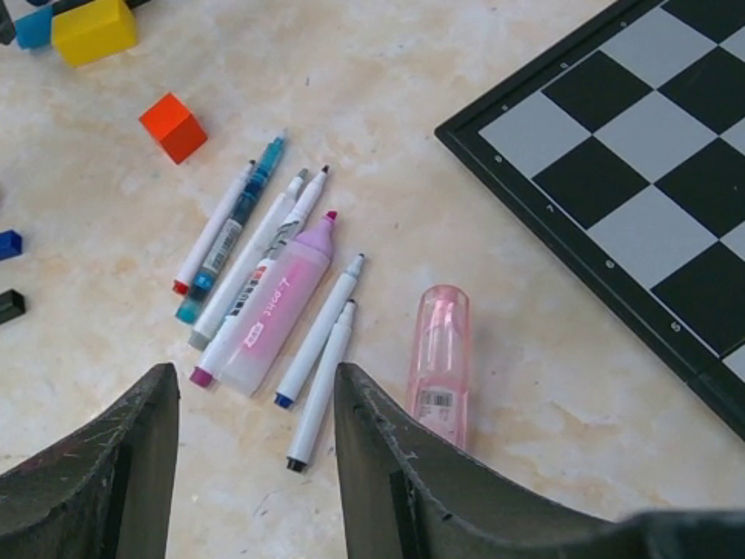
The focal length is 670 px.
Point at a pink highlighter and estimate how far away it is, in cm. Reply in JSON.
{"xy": [439, 367], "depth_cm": 28.2}
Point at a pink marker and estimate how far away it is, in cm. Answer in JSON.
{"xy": [271, 313], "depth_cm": 32.3}
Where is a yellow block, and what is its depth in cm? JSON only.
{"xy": [94, 30], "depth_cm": 43.1}
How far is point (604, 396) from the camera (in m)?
0.278
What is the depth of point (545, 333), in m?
0.295
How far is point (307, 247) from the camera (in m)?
0.334
